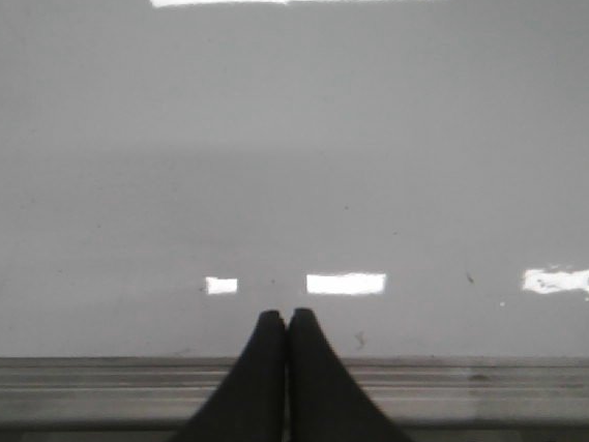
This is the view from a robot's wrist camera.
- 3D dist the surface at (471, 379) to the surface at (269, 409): 0.109 m
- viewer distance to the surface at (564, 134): 0.170 m
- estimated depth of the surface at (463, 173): 0.168 m
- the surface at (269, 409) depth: 0.075 m
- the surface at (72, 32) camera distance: 0.164 m
